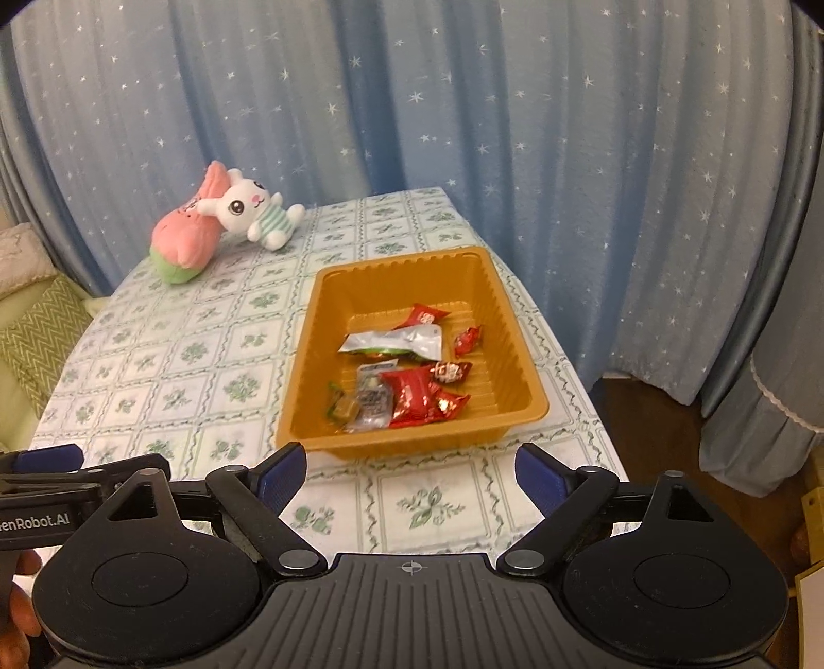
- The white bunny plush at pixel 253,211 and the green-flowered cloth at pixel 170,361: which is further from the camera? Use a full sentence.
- Out of the white bunny plush at pixel 253,211 and the green-flowered cloth at pixel 170,361, the one further from the camera is the white bunny plush.
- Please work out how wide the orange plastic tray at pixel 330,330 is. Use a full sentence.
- The true width of the orange plastic tray at pixel 330,330 is 21.5 cm.
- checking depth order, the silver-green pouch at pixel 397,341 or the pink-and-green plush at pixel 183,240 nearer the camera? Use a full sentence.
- From the camera's viewpoint, the closer of the silver-green pouch at pixel 397,341 and the pink-and-green plush at pixel 183,240 is the silver-green pouch.
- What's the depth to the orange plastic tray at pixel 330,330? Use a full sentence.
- From where the picture was taken, the orange plastic tray at pixel 330,330 is about 43.5 cm away.
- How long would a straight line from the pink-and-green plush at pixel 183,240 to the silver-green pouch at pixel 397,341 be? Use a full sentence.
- The Euclidean distance from the pink-and-green plush at pixel 183,240 to the silver-green pouch at pixel 397,341 measures 46.3 cm.
